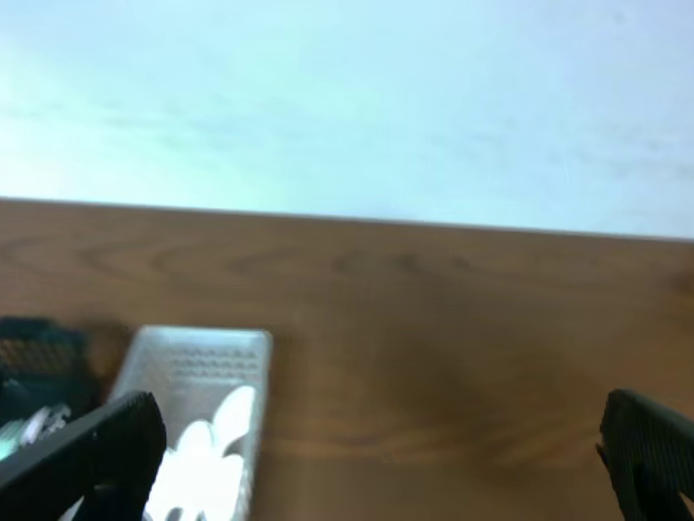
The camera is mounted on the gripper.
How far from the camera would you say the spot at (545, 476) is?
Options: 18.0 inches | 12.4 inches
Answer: 18.0 inches
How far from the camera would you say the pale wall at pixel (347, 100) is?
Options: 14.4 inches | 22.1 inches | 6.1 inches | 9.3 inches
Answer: 22.1 inches
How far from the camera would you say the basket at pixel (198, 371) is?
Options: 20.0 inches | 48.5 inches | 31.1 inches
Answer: 20.0 inches
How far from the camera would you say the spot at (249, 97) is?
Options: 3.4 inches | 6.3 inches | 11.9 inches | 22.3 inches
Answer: 22.3 inches
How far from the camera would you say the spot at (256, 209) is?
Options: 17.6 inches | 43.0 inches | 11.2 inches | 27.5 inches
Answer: 27.5 inches
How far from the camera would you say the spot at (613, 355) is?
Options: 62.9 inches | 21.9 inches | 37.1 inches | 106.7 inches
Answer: 21.9 inches
